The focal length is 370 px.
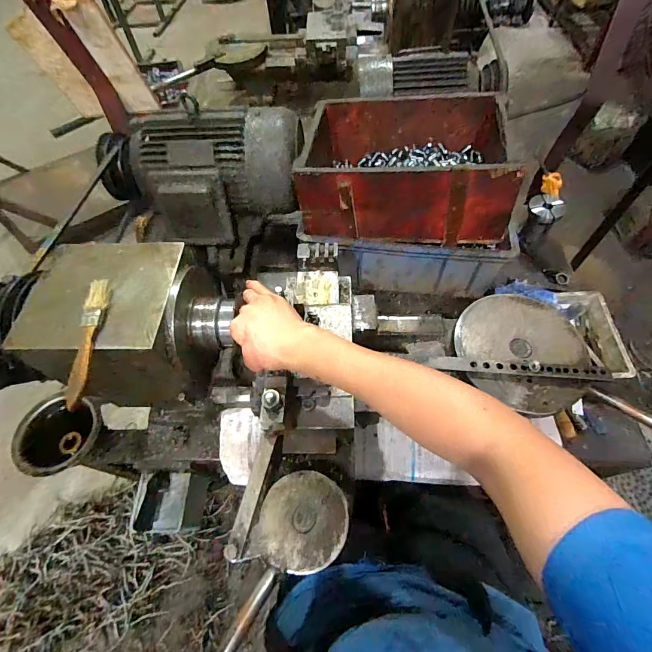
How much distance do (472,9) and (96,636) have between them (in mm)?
2052

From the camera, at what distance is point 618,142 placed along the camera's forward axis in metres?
2.02

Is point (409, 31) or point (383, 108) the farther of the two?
point (409, 31)

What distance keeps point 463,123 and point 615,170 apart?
2.06 metres

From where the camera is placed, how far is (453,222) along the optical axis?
2.025 ft

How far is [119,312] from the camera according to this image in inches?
17.09

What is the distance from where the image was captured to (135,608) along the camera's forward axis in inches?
44.32

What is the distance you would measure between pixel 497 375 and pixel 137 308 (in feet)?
1.60

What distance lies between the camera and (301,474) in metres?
0.45

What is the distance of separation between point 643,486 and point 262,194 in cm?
153.5

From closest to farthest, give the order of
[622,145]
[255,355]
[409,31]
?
[255,355], [409,31], [622,145]

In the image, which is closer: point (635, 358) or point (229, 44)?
point (229, 44)

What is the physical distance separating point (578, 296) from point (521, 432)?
0.56 m

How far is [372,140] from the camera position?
2.483 ft

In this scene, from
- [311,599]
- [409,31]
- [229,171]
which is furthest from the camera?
[409,31]

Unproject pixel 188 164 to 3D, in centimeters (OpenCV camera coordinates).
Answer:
(-24.5, -28.8, 63.7)

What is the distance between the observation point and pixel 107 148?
2.229 feet

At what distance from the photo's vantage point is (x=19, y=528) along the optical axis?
124.9cm

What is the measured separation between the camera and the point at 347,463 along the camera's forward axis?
486mm

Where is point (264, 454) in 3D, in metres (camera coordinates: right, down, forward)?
(-0.076, 0.156, 0.458)

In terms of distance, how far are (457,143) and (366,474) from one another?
0.66 meters

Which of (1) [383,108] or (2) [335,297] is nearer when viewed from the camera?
(2) [335,297]

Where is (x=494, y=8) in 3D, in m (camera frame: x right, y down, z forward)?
(0.477, -0.899, 0.988)
